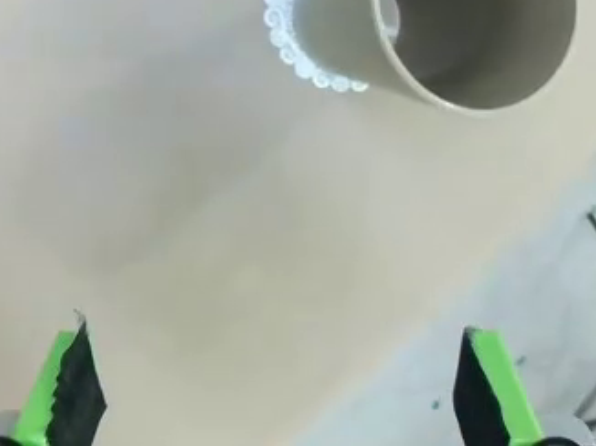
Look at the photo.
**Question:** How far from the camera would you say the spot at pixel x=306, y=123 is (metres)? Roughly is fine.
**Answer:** 0.38 m

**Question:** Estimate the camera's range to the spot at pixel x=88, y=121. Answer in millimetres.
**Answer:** 347 mm

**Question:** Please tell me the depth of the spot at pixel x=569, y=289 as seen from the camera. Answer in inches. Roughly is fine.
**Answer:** 61 in

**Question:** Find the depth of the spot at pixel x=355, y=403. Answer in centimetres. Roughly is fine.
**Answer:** 148 cm

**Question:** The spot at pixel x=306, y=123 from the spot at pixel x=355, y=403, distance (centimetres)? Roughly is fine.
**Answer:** 121 cm

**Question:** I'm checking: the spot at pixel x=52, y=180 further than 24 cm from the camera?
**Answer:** yes

